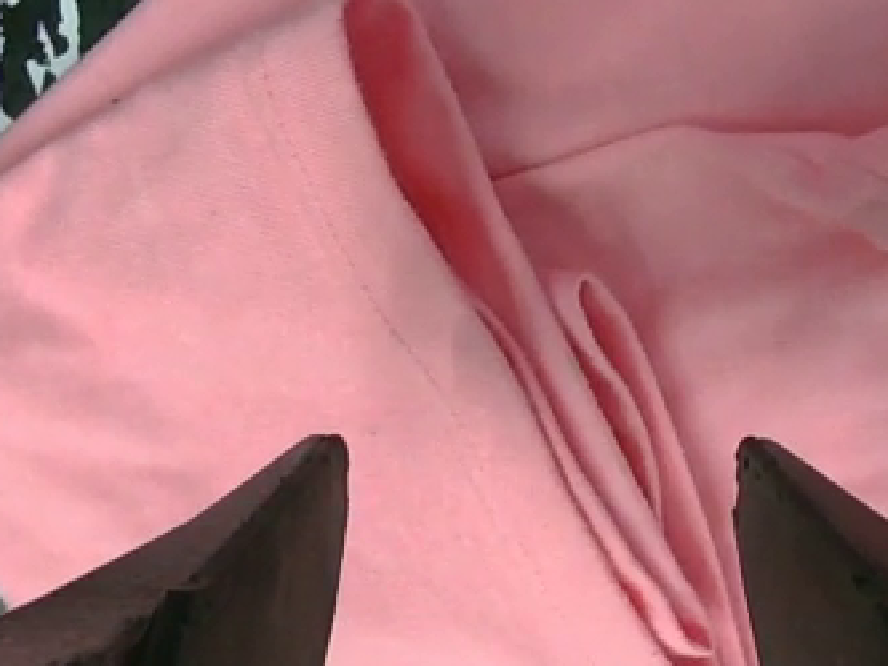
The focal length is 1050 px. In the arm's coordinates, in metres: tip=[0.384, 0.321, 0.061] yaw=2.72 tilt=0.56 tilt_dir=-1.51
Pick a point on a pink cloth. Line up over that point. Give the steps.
Pink cloth: pixel (852, 67)
Going straight down, the gripper lands at: (585, 379)
Gap right in the image ≈ 0.038 m
Gap up in the image ≈ 0.051 m
Image right, in the arm's axes = (cos(yaw), sin(yaw)) = (cos(2.72), sin(2.72)) = (-0.912, 0.409)
Image up, in the arm's axes = (-sin(yaw), cos(yaw)) = (-0.409, -0.912)
Move = gap right × image right + gap up × image up = 0.038 × (-0.912, 0.409) + 0.051 × (-0.409, -0.912) = (-0.056, -0.031) m
Target = tip + move = (0.384, 0.321) + (-0.056, -0.031) = (0.328, 0.290) m
Length of the move = √((-0.056)² + (-0.031)²) = 0.064 m
Lined up before the move (within 0.02 m)? 0.064 ≥ 0.02, so no
